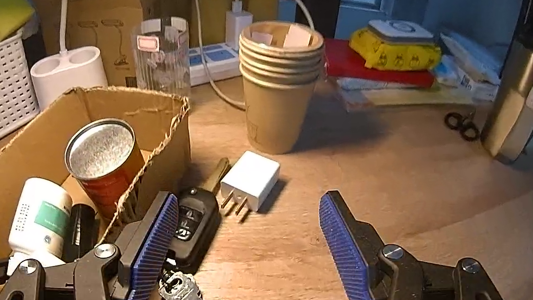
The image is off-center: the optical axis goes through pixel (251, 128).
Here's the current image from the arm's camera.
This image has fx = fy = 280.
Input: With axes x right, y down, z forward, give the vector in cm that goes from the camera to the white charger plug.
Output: 0.2, 4.8, 22.1
